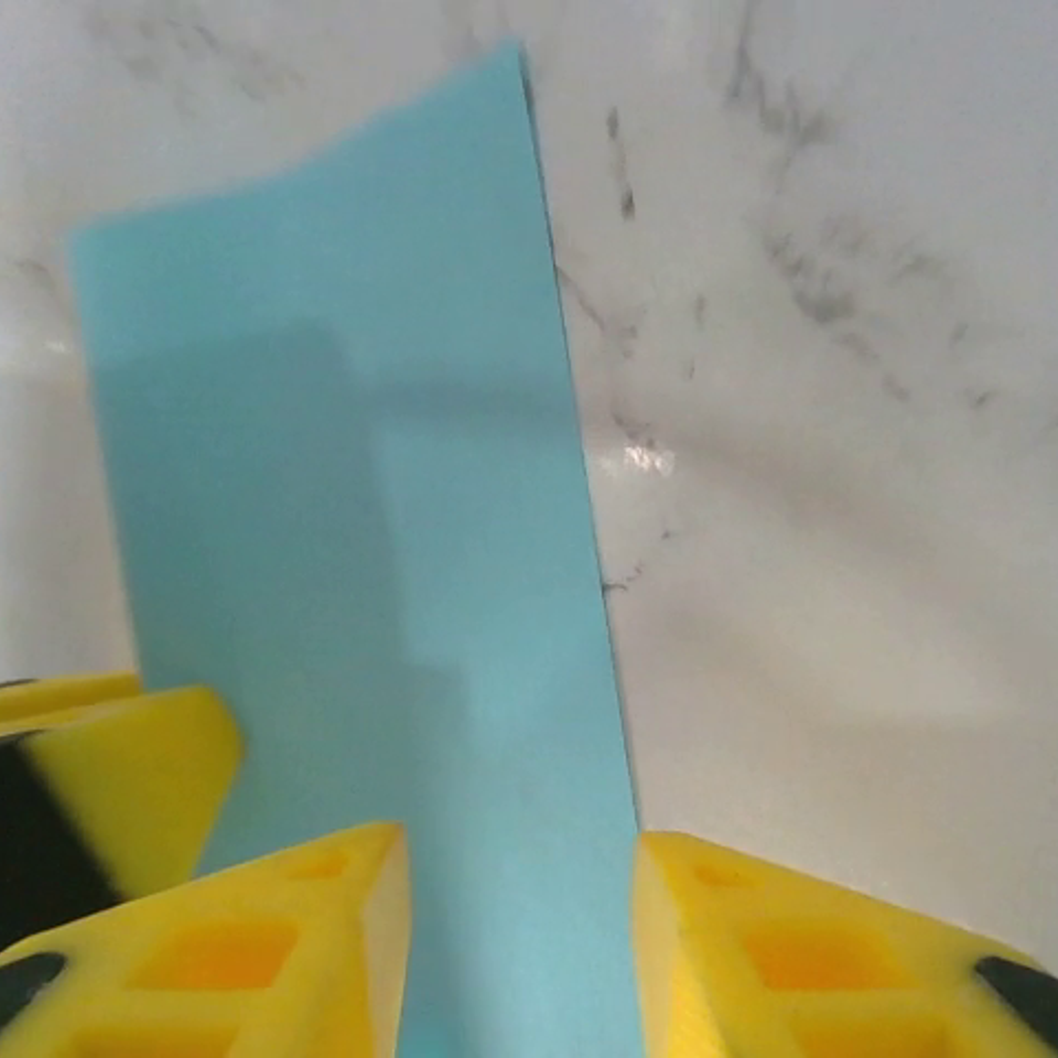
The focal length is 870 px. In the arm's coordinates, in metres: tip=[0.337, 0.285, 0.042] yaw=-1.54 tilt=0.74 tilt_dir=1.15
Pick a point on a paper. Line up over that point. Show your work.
Paper: pixel (362, 508)
Going straight down, the gripper lands at: (664, 783)
Gap right in the image ≈ -0.057 m
Gap up in the image ≈ 0.034 m
Image right, in the arm's axes = (cos(yaw), sin(yaw)) = (cos(-1.54), sin(-1.54)) = (0.031, -1.000)
Image up, in the arm's axes = (-sin(yaw), cos(yaw)) = (1.000, 0.031)
Move = gap right × image right + gap up × image up = -0.057 × (0.031, -1.000) + 0.034 × (1.000, 0.031) = (0.032, 0.058) m
Target = tip + move = (0.337, 0.285) + (0.032, 0.058) = (0.369, 0.343) m
Length of the move = √(0.032² + 0.058²) = 0.066 m
Lined up to begin with (within 0.02 m)? 0.066 ≥ 0.02, so no
